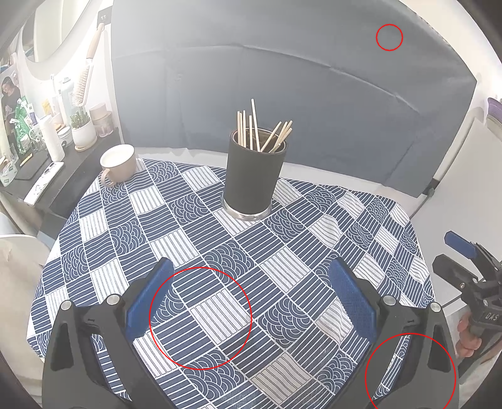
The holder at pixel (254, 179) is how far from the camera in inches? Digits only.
13.4
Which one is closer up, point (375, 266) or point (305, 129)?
point (375, 266)
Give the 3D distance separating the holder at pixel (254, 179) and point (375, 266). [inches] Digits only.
13.5
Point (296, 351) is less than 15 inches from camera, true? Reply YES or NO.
YES.
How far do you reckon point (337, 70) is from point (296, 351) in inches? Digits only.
23.0
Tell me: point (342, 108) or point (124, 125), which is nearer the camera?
point (342, 108)
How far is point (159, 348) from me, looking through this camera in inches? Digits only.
8.4
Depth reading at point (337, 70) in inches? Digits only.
13.7
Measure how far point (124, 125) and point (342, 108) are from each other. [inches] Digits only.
25.5
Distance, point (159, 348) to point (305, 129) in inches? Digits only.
22.8
